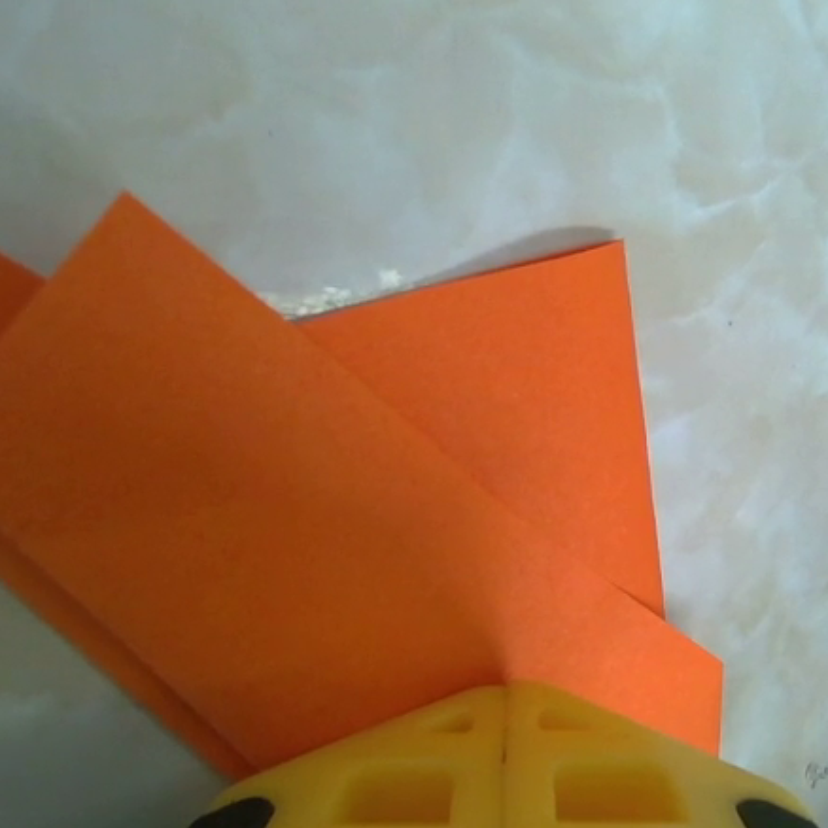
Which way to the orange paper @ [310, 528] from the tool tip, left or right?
left

